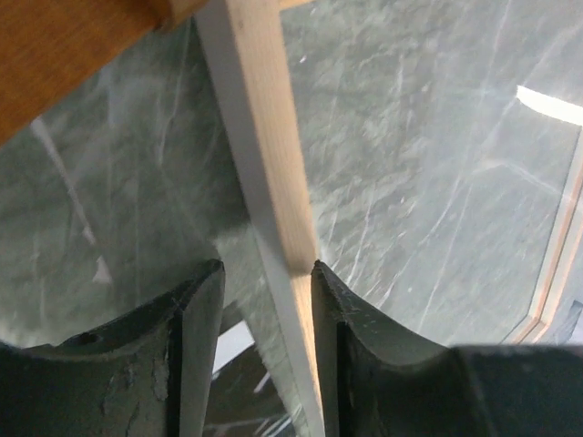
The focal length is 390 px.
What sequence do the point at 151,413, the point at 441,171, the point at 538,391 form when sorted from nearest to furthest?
1. the point at 538,391
2. the point at 151,413
3. the point at 441,171

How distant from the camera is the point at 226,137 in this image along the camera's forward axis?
0.433 ft

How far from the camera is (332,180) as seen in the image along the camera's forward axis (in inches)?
6.80

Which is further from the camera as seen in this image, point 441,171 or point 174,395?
point 441,171

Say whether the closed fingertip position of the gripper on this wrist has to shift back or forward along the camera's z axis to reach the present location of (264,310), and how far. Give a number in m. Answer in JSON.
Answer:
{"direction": "forward", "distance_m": 0.030}

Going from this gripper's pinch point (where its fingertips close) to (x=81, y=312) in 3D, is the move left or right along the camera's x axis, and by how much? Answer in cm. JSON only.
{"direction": "left", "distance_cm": 5.8}

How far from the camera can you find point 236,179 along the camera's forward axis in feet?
0.46

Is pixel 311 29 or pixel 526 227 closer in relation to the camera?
pixel 311 29

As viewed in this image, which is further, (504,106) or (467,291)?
(467,291)

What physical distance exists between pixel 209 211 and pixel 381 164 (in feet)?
0.30

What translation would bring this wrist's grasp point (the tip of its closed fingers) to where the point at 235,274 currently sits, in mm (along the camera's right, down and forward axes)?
(-13, 4, 10)

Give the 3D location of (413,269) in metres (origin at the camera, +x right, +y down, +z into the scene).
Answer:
(0.077, 0.033, 0.251)

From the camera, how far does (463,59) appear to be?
196 millimetres

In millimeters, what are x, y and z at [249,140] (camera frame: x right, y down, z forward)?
(-14, -26, 132)

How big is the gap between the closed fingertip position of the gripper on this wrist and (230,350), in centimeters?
4.3

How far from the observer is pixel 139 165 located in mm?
117

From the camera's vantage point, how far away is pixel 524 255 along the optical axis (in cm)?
37.6

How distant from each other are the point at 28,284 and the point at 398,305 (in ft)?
0.69

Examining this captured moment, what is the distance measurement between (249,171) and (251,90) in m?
0.03

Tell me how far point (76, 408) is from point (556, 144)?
367 mm

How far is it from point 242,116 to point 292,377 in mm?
143

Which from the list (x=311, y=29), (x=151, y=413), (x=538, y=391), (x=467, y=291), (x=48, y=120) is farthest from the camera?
(x=467, y=291)

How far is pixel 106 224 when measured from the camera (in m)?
0.12

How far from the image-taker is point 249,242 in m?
0.16

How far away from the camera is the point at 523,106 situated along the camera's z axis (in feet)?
0.84

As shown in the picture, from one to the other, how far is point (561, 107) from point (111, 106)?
31.7cm

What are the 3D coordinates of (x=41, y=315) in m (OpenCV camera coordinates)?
(-0.076, 0.030, 0.117)
